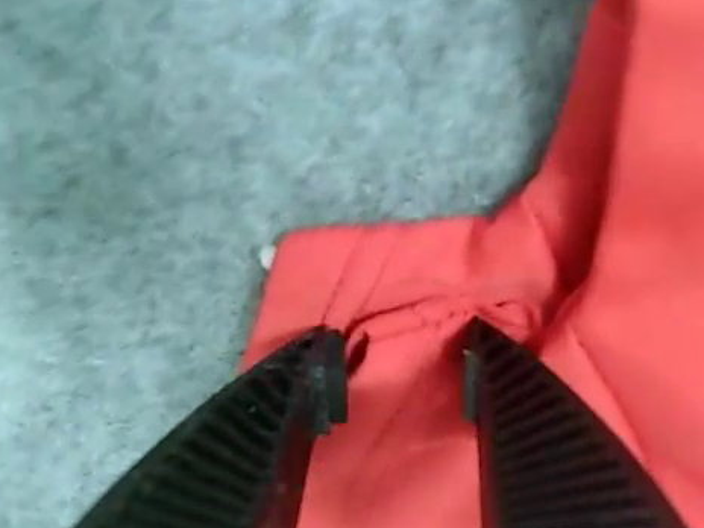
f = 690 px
how far is the point at (x=243, y=56) from the point at (x=237, y=493) in real life
[A] 0.063 m
[B] 0.119 m
Answer: [A]
what depth is the point at (x=446, y=198) at
[A] 0.249 m
[B] 0.543 m
[C] 0.114 m
[D] 1.187 m
Answer: [C]
Camera-to-point at (x=237, y=493) range?
[A] 0.093 m
[B] 0.152 m
Answer: [A]
Determine whether the point at (x=631, y=182) is located at a distance greater than 0.2 m from the camera.
[A] No
[B] Yes
Answer: [A]
Depth of the point at (x=198, y=472) from the viewer?
[A] 0.023 m
[B] 0.047 m
[C] 0.096 m
[D] 0.195 m
Answer: [C]
Tell me the distance from the viewpoint to the point at (x=99, y=518).
[A] 0.052 m
[B] 0.087 m
[C] 0.031 m
Answer: [B]
Give me the range from the camera to the point at (x=243, y=56).
[A] 0.054 m
[B] 0.105 m
Answer: [B]
Where along the depth axis is the point at (x=99, y=449), counting from the camera?
[A] 0.295 m
[B] 0.149 m
Answer: [B]
